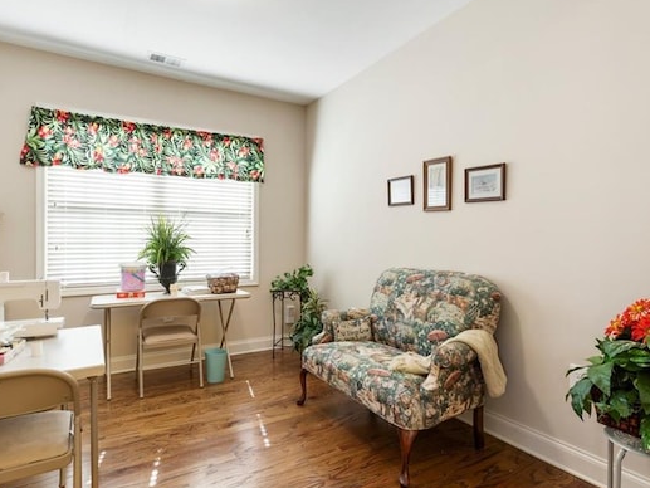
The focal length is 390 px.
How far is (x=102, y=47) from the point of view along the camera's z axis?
321 cm

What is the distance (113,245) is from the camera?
142 inches

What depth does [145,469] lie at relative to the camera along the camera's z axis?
6.80ft

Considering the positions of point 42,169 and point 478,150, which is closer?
point 478,150

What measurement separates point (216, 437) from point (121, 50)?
307cm

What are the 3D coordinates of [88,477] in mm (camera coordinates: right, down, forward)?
(-1188, 1176, 1984)

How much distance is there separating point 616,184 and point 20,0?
12.1 ft

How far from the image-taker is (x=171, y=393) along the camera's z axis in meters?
3.13

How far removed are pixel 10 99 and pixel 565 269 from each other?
13.6 ft

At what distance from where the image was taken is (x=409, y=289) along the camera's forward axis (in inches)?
106

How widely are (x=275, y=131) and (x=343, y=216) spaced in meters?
1.31

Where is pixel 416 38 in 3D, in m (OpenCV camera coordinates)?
(0.70, -1.56, 2.95)

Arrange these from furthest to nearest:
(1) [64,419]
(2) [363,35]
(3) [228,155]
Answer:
(3) [228,155]
(2) [363,35]
(1) [64,419]

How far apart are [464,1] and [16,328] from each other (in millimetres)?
3142

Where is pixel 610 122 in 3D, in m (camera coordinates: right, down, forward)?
(1.38, -0.59, 1.84)

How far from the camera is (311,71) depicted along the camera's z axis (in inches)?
141

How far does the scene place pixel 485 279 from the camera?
7.78 feet

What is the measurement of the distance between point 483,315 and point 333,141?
245 cm

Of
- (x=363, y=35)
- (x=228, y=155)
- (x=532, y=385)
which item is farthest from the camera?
(x=228, y=155)

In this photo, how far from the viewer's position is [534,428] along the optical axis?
2.16m

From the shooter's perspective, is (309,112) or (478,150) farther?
(309,112)

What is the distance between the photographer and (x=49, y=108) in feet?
10.8
